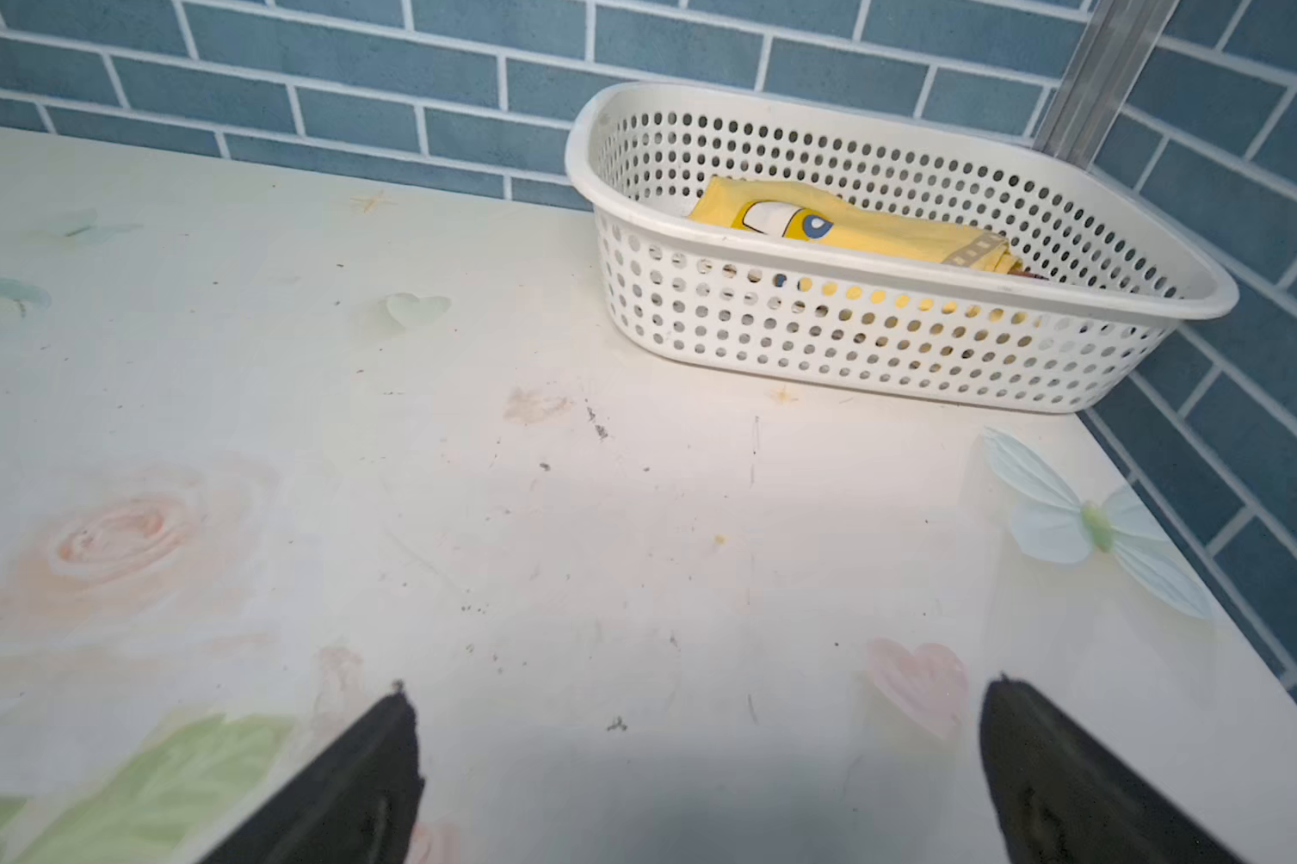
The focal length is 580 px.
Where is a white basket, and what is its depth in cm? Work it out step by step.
Location: (741, 301)
Endpoints: (594, 207), (1225, 312)
Apparent size = sqrt((1225 - 594)**2 + (312 - 207)**2) = 640 px
True size ~ 30.5 cm
Distance from the camera = focal length * true size / apparent size = 580 * 30.5 / 640 = 27.6 cm
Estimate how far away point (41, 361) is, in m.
0.259
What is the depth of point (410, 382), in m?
0.284
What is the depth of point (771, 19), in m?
0.409
